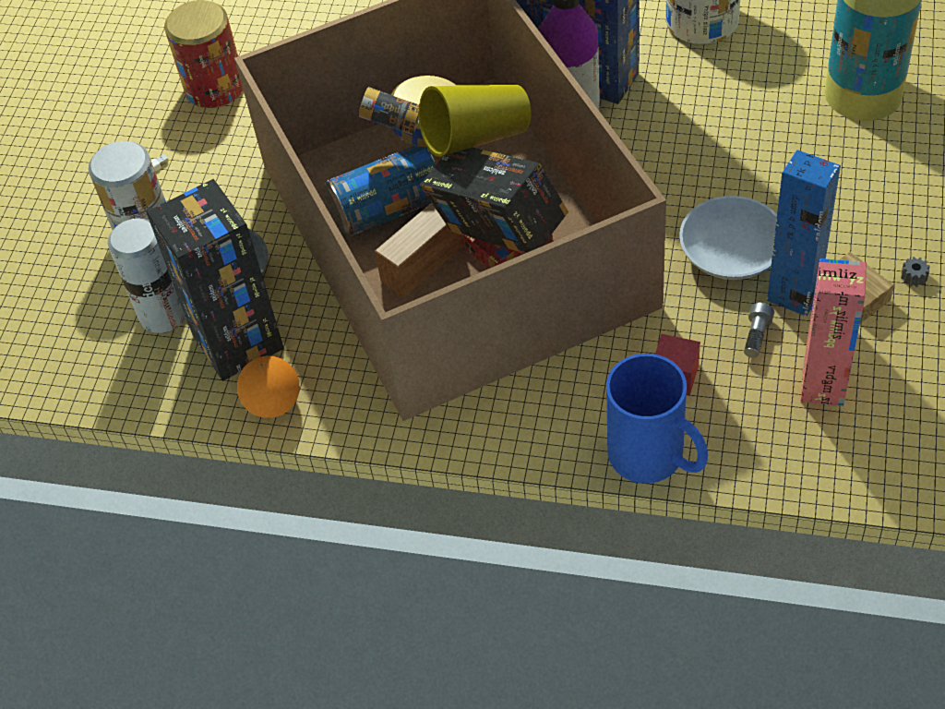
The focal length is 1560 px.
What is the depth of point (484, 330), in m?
1.530
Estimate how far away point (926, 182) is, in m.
1.714
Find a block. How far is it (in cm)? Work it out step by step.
Pixel: (416, 251)
Endpoints: (381, 281), (446, 224)
Span in the image = √((446 - 381)² + (281 - 224)²) = 86 px
Real span ≈ 9.2 cm
Depth = focal length · real span / span in the image = 1560 · 9.2 / 86 = 166.9 cm
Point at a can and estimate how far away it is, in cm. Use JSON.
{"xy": [146, 276], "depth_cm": 159.5}
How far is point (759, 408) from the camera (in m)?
1.559
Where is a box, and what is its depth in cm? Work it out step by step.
Pixel: (495, 198)
Endpoints: (426, 177), (564, 217)
Span in the image = √((564 - 426)² + (217 - 177)²) = 144 px
Real span ≈ 14.9 cm
Depth = focal length · real span / span in the image = 1560 · 14.9 / 144 = 161.4 cm
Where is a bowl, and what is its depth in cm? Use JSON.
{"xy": [729, 236], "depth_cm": 168.6}
